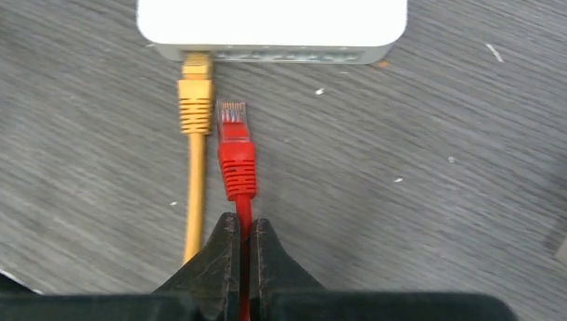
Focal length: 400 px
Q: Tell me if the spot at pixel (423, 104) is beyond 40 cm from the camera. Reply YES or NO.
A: NO
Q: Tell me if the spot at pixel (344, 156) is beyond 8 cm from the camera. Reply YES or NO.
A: YES
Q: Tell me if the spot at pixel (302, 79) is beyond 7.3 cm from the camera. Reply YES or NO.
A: YES
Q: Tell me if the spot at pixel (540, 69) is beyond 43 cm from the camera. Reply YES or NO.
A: NO
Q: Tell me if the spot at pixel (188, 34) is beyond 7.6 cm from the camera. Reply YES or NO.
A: YES
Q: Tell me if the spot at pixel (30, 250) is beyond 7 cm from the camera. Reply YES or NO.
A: YES
